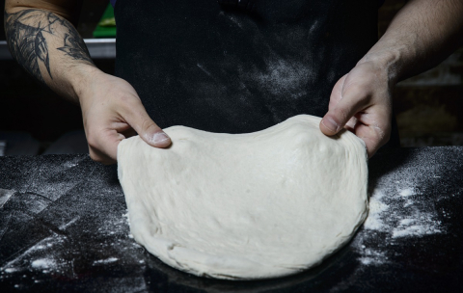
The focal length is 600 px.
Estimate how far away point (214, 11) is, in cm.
93.6
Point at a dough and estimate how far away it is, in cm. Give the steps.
Position in the image: (245, 198)
Opposite edges: (127, 203), (365, 192)
Span in pixels = sqrt((365 - 127)^2 + (203 - 192)^2) = 238 px
Real span: about 32.0 cm
Distance = focal length * real span / span in pixels = 600 * 32.0 / 238 = 80.7 cm
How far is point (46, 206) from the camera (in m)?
0.845
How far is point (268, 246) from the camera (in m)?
0.736
